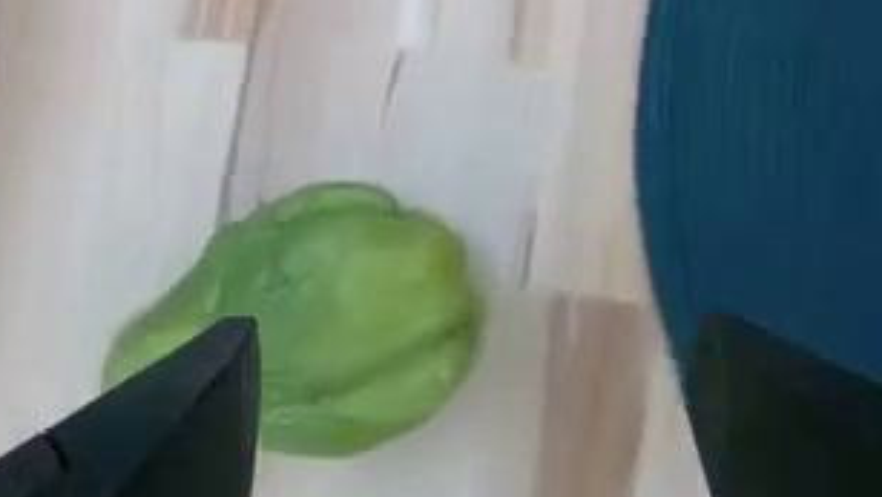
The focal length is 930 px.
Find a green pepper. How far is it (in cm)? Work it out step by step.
Pixel: (308, 314)
Endpoints: (190, 267), (466, 374)
Span in pixels = √((466 − 190)² + (374 − 267)²) = 296 px
True span ≈ 7.4 cm
Distance = focal length × true span / span in pixels = 930 × 7.4 / 296 = 23.2 cm
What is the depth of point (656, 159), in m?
0.262
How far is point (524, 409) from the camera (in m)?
0.262
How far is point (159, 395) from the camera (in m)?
0.083
